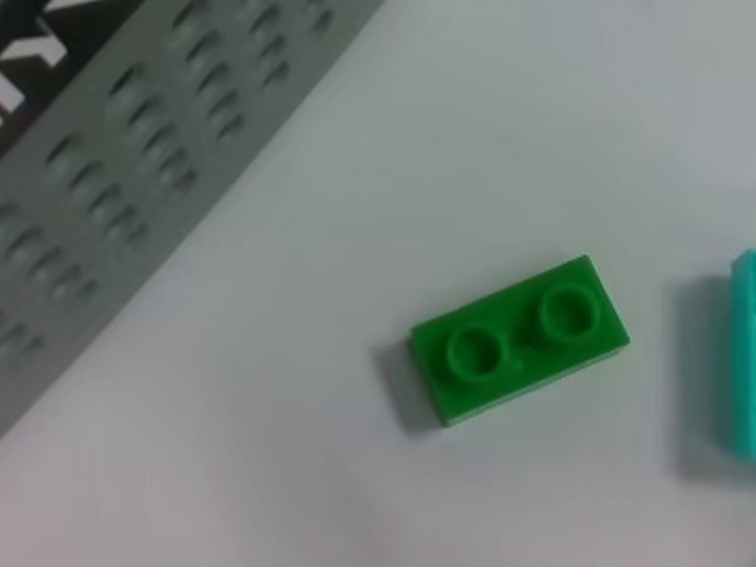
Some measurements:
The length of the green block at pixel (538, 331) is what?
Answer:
3.1 centimetres
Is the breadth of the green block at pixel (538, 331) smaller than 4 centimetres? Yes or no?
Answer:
Yes
